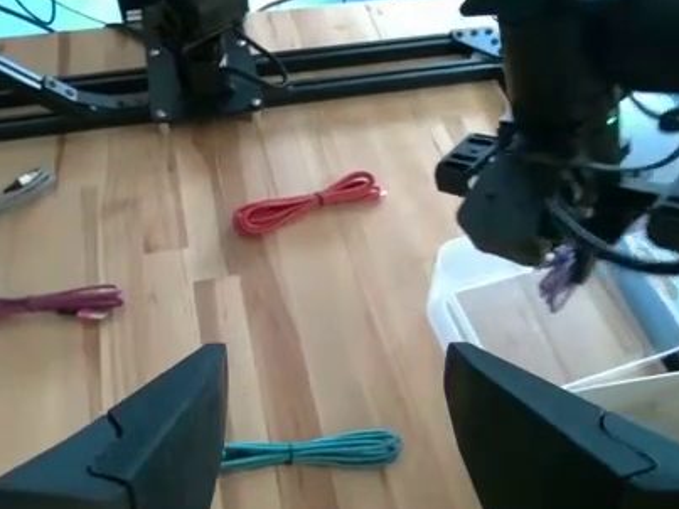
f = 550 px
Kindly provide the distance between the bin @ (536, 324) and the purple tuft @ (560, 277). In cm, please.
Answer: ~12.4cm
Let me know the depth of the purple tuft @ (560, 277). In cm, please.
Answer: ~41.5cm
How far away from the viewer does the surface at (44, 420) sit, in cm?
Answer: ~42.9cm
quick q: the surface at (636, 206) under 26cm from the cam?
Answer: nope
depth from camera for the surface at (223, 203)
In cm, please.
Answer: ~56.8cm
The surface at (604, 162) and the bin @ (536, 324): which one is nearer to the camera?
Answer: the surface at (604, 162)
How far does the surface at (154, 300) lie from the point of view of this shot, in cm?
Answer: ~49.9cm
